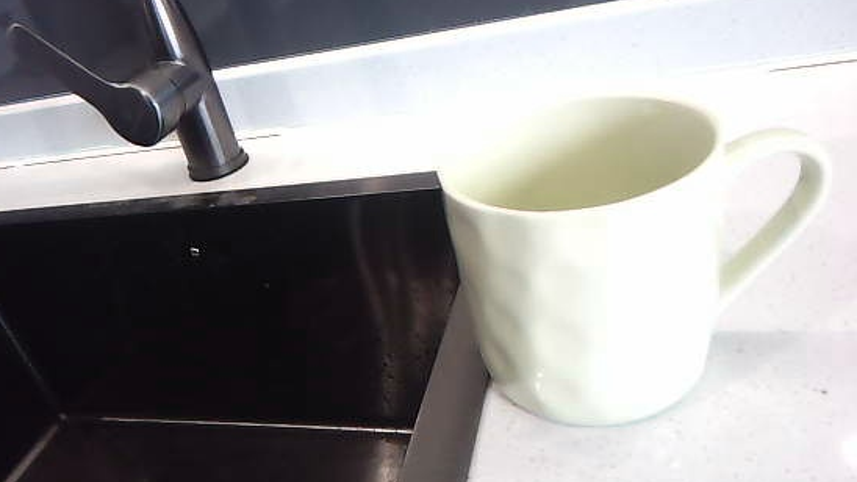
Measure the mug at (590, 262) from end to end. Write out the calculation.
Real size ≈ 12.1 cm
Edges: (465, 291), (812, 213)
Apparent size = √((812 − 465)² + (291 − 213)²) = 356 px
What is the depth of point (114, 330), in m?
0.585
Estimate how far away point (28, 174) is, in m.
0.671
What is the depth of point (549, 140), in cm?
26.9
